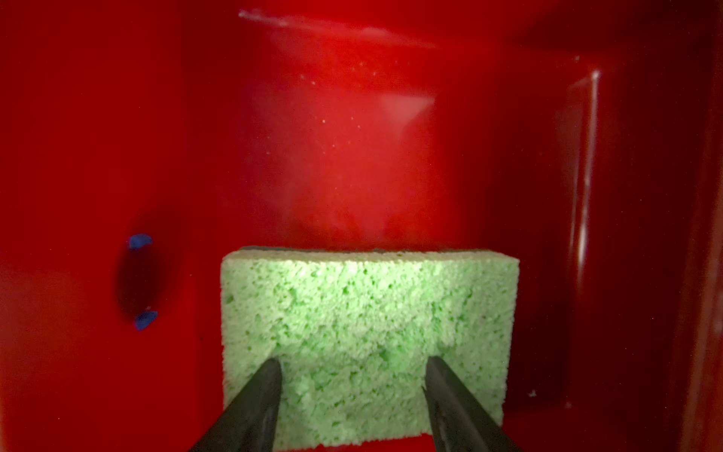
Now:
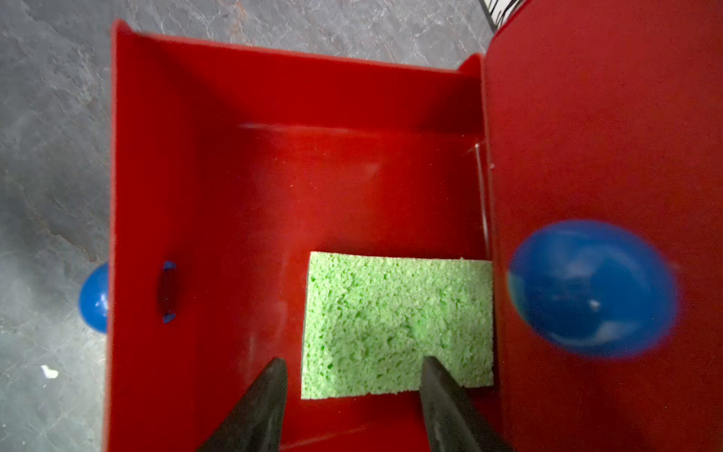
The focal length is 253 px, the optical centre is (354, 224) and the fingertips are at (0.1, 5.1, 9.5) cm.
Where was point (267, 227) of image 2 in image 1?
[267, 185]
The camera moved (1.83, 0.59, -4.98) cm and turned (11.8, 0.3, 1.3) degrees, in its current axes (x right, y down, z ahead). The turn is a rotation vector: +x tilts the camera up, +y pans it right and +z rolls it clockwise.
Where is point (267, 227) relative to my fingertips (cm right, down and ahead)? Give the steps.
Match in image 1: (267, 185)
Lens distortion: small, but non-square pixels can throw off triangulation
Depth by eye: about 15.3 cm
Right of the camera = (x - centre x) * depth / focal length = (267 - 354) * 15.3 / 253 = -5.3 cm
Down from the camera = (y - centre y) * depth / focal length = (227 - 224) * 15.3 / 253 = 0.2 cm
Offset = (right, down, depth) - fingertips = (-5.3, 0.2, 15.3) - (0.1, 5.1, 9.5) = (-5.4, -4.9, 5.8) cm
Would closing now pinch that exact spot? no
